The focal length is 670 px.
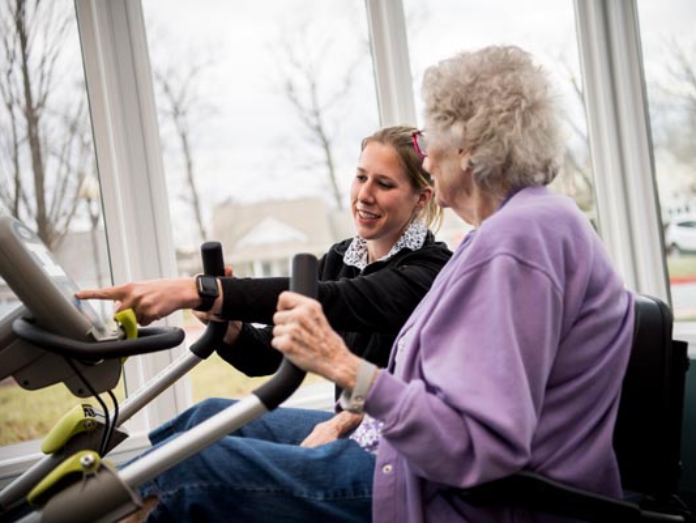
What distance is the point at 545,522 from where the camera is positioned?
1249 mm

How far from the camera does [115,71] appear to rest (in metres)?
2.41

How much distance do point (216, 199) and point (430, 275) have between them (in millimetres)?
1121

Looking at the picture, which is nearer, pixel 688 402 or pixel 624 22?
pixel 688 402

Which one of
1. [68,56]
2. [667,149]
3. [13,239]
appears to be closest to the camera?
[13,239]

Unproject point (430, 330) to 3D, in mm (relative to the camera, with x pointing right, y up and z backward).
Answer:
(149, -124, -1213)

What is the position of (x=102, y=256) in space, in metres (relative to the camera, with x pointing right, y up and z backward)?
(-0.88, 0.02, -2.43)

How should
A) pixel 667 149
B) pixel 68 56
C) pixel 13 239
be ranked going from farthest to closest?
pixel 667 149, pixel 68 56, pixel 13 239

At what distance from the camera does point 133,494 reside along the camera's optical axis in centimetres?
106

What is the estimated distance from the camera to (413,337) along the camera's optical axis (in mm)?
1284

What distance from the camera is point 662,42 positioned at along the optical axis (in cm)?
280

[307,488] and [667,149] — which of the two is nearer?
[307,488]

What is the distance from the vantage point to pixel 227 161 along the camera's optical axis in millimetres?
2614

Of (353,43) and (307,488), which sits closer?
(307,488)

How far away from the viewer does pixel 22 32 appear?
2.33 metres

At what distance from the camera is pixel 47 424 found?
2.34 metres

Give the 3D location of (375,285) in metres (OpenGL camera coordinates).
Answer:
(0.07, -0.06, -1.70)

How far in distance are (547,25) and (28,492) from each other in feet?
9.07

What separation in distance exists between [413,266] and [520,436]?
767mm

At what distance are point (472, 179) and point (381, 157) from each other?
59cm

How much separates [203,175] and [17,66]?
0.72 metres

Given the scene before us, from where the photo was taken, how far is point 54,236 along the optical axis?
7.75 feet

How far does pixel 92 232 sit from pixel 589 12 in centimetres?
230
